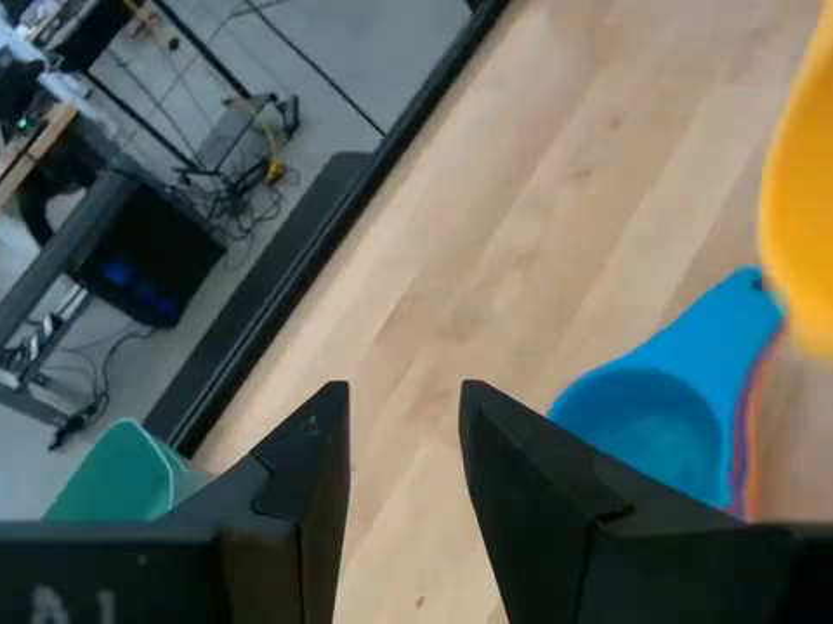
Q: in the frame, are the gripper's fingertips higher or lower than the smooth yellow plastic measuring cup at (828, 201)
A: The gripper's fingertips are lower in the frame.
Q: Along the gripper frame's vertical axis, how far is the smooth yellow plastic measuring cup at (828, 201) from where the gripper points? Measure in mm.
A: In gripper coordinates, the vertical correction needed to align with the smooth yellow plastic measuring cup at (828, 201) is 32mm up.
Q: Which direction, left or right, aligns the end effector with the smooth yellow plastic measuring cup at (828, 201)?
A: Horizontally, the smooth yellow plastic measuring cup at (828, 201) is offset from the gripper to the right.
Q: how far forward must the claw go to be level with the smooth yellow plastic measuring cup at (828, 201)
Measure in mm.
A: The forward offset of the smooth yellow plastic measuring cup at (828, 201) from the gripper's fingertips along the gripper's axis is 66mm.
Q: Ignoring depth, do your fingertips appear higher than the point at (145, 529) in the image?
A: Yes.
